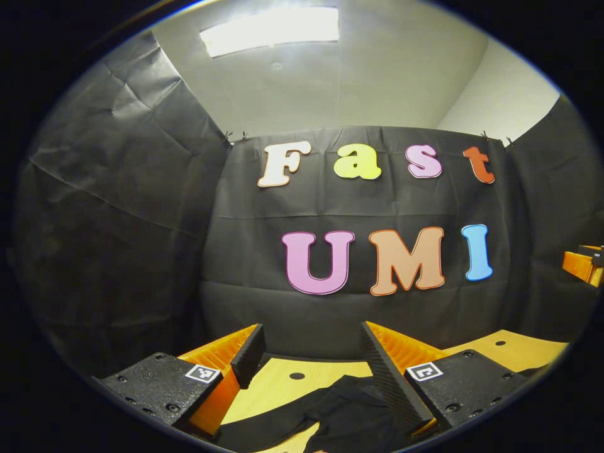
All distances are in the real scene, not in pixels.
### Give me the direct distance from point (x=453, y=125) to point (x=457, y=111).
244 mm

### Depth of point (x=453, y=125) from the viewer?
1555 mm

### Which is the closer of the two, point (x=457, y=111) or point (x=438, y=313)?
point (x=438, y=313)

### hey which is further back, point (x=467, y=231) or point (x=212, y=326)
point (x=212, y=326)

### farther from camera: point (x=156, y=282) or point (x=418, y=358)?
point (x=156, y=282)

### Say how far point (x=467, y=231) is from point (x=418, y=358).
830 mm

